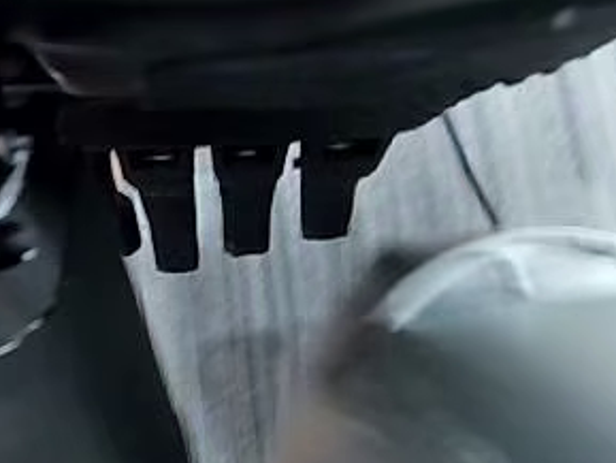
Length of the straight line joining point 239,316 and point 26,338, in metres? It comes to 0.57 metres.
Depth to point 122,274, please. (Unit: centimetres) Close to 7 centimetres.
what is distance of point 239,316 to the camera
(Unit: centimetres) I'd estimate 62 centimetres.
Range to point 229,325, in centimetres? The depth is 62 centimetres.
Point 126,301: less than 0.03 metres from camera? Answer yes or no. no
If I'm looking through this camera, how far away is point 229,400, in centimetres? 60 centimetres or so.
